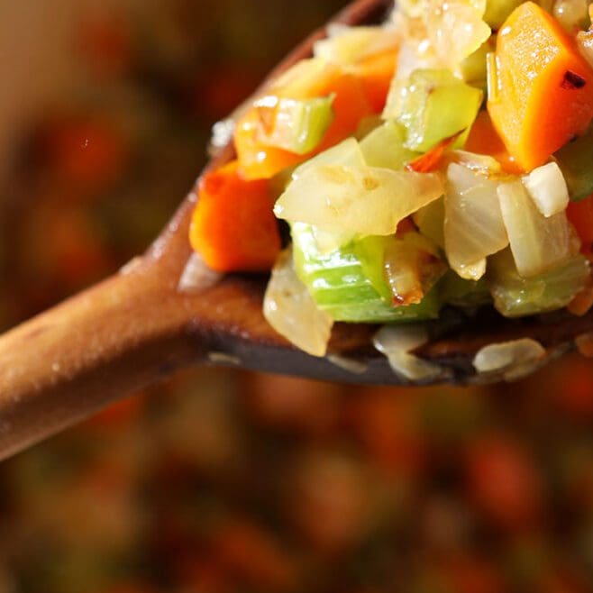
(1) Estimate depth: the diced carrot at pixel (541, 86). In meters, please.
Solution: 0.232
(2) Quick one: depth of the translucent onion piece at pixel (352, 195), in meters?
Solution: 0.235
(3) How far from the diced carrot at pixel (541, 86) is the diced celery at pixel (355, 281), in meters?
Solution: 0.027
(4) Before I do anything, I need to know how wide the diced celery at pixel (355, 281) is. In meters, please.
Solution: 0.009
